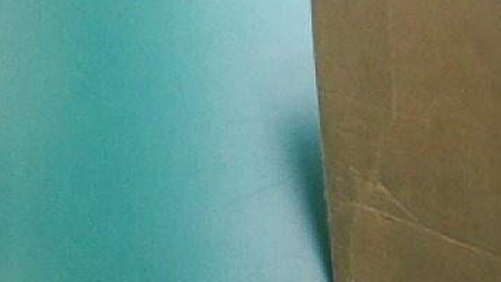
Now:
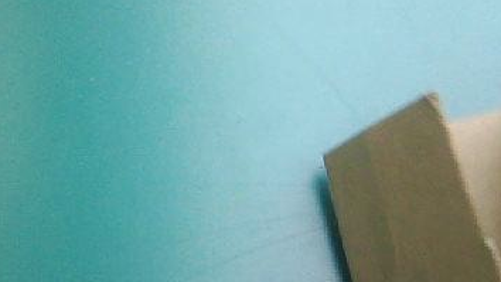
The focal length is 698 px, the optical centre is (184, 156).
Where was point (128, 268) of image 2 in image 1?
[167, 197]
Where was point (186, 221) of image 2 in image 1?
[221, 155]
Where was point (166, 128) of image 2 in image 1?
[203, 66]
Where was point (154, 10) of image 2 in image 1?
out of view
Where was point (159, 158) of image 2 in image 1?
[196, 95]
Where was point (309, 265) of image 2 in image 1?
hidden
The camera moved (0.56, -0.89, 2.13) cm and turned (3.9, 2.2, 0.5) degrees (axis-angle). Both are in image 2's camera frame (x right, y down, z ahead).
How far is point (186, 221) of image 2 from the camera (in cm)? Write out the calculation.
Match in image 1: (221, 155)
Lens distortion: small
With the camera's turn undone = (221, 155) rotated by (-3.9, -2.2, -0.5) degrees = (194, 202)
Parallax in y = 202 - 221 = -19 px
Pixels from centre = 202 - 156 = 46 px
Depth = (focal length * move down - pixels from centre * move ahead) / parallax = (698 * (-0.89) - 46 * 2.13) / (-19) = (-621.22 - 97.98) / (-19) = -719.2 / (-19) = 37.9 cm
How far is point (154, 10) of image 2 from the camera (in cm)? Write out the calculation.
Match in image 1: out of view, so can't triangulate
Depth: about 42.1 cm
